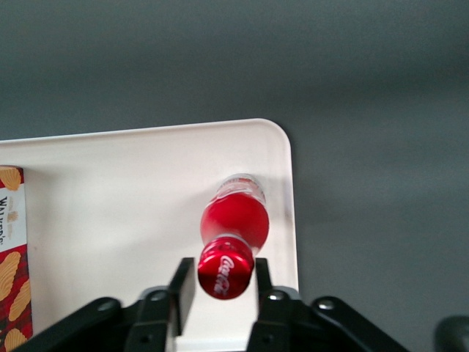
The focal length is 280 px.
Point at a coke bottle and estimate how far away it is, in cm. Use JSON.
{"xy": [235, 218], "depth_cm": 19.1}
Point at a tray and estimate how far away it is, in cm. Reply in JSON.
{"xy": [116, 199], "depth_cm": 32.1}
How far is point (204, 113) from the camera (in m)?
0.307
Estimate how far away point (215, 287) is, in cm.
14.1
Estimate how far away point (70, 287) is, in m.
0.335
